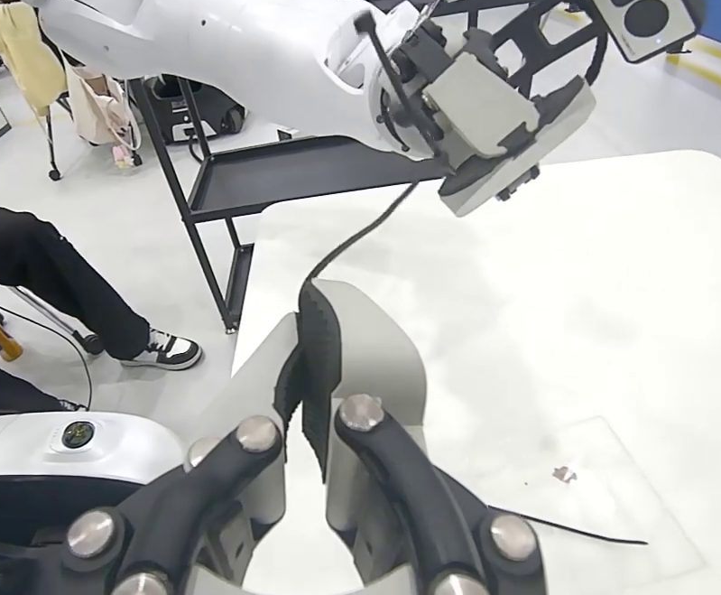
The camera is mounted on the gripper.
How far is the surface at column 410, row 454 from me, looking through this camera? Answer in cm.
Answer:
7.6 cm
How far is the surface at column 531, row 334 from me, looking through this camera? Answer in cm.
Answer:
38.0 cm
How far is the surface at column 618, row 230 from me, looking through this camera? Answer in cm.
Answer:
45.5 cm
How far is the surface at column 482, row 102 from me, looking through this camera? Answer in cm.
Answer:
16.1 cm
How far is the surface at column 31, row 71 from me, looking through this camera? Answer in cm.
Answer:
131.0 cm
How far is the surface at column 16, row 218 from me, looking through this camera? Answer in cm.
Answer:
69.3 cm
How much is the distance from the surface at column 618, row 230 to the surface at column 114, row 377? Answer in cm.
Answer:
93.4 cm
